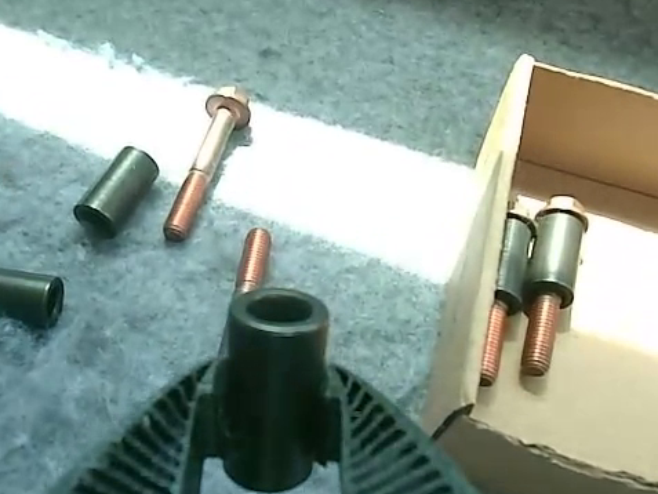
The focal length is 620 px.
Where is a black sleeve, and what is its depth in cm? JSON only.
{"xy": [275, 377], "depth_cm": 11.1}
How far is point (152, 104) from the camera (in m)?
0.275
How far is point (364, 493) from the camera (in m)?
0.091
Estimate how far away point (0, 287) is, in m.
0.202
